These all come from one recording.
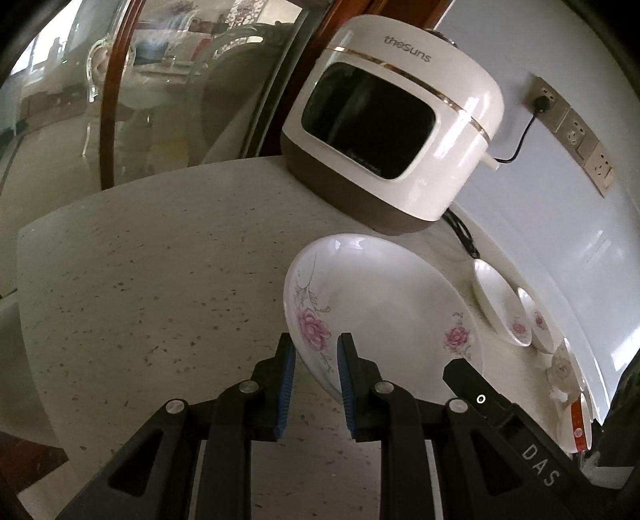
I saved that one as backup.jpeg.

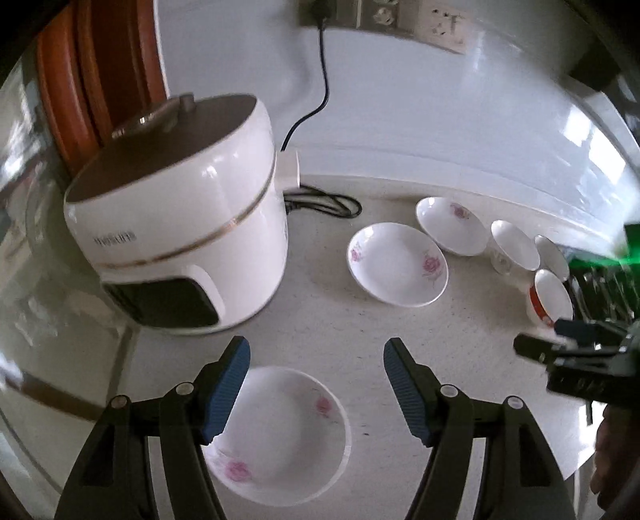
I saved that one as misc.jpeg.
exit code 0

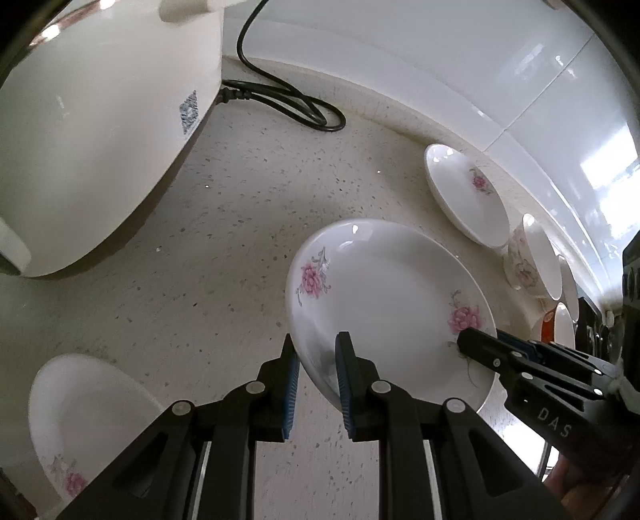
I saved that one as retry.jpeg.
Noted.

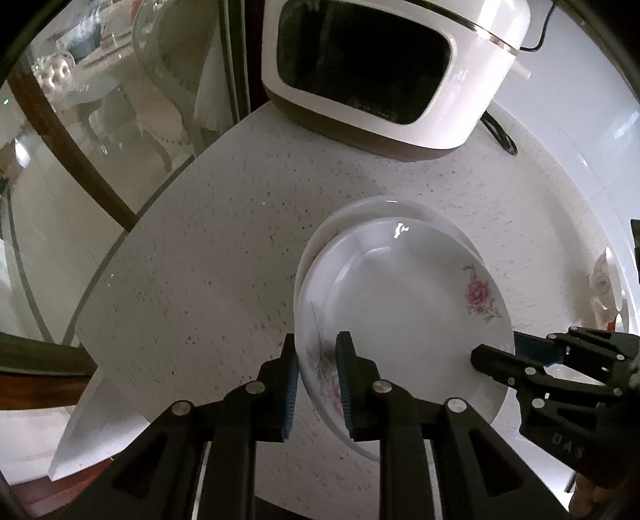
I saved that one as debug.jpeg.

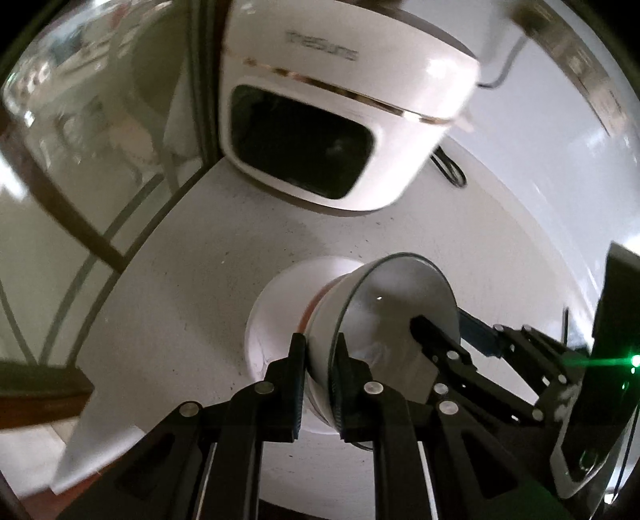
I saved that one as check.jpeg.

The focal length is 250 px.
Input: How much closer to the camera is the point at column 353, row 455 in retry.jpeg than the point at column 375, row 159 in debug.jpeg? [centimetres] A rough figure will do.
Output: 10
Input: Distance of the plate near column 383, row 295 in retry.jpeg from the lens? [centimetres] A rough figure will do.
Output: 17
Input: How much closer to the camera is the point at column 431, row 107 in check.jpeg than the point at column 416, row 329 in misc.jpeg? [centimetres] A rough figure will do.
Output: 16
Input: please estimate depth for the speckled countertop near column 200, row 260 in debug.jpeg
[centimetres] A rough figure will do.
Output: 18
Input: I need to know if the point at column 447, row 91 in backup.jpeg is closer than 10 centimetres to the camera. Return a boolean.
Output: False
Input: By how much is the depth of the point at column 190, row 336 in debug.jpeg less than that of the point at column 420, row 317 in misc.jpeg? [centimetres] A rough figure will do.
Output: 15
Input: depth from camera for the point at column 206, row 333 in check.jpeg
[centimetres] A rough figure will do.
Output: 21
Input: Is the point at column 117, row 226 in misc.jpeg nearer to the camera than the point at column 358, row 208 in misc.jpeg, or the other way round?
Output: point at column 117, row 226 in misc.jpeg
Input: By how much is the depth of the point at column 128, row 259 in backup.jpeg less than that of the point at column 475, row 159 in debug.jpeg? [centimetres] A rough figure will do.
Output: 11
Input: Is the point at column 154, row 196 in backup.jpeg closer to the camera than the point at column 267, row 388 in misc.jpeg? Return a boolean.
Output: True
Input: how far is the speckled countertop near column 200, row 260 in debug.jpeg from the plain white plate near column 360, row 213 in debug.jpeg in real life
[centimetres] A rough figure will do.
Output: 13
